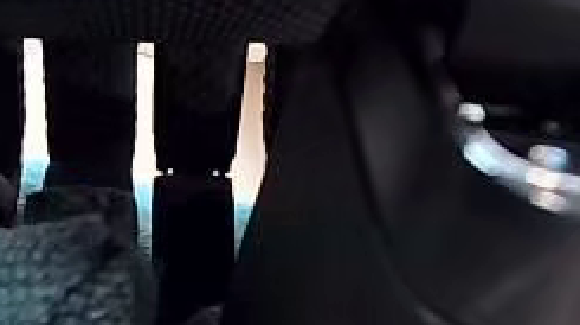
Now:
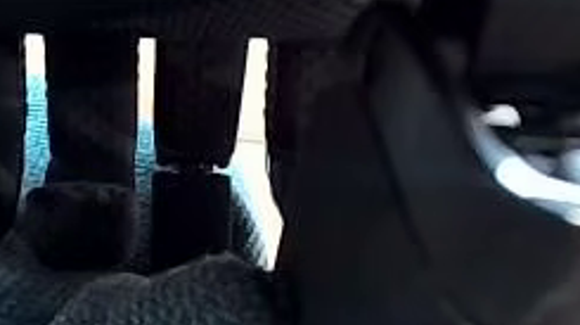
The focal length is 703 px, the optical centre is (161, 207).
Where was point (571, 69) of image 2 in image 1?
on the gripper
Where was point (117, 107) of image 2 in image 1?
moved
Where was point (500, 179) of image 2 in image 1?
moved
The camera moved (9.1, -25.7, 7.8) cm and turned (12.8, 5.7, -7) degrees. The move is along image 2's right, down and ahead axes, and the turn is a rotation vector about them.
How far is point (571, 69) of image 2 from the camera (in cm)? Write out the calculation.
Same point in image 1: it moves with the camera, so can't triangulate
Estimated depth ~ 5.2 cm
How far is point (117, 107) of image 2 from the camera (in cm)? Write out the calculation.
Same point in image 1: it moved, so can't triangulate
Estimated depth ~ 12.1 cm
